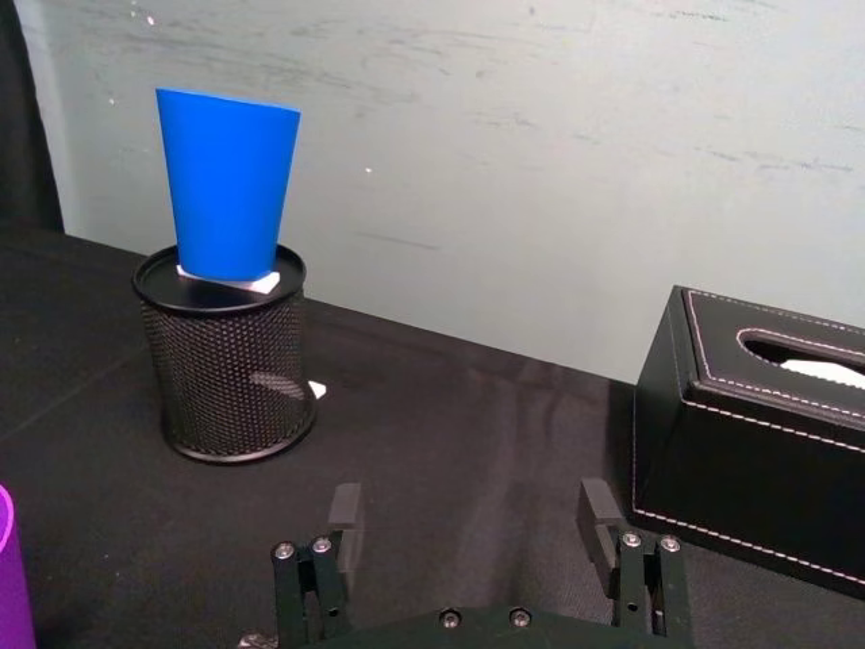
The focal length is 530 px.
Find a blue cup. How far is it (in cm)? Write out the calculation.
Location: (230, 148)
Edge pixels: (200, 275), (228, 99)
Apparent size = √((228 − 200)² + (275 − 99)²) = 178 px
Real size ≈ 8.0 cm
Distance from the camera = focal length × real size ÷ apparent size = 530 × 8.0 ÷ 178 = 23.8 cm
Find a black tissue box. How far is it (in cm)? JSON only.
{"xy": [749, 446], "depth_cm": 24.3}
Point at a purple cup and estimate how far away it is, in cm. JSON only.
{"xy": [22, 625], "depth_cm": 16.3}
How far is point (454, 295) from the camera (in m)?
0.755
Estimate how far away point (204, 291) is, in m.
0.251
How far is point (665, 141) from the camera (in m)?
0.595
